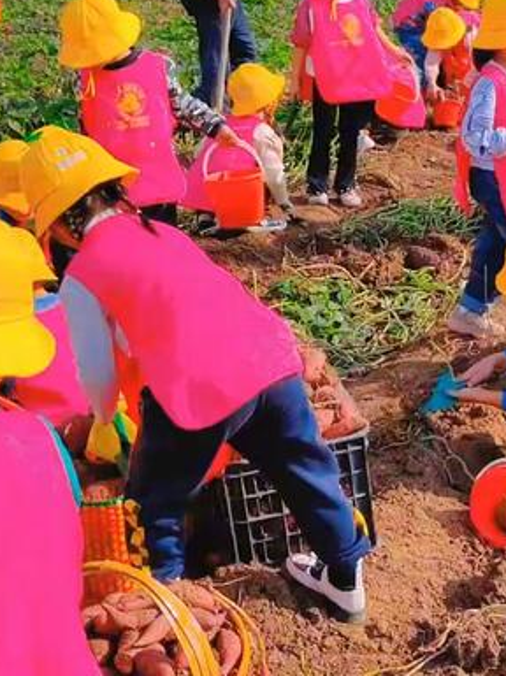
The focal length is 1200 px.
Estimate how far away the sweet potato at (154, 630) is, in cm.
257.4
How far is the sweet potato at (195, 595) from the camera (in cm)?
279.9
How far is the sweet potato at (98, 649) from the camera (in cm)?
253.1
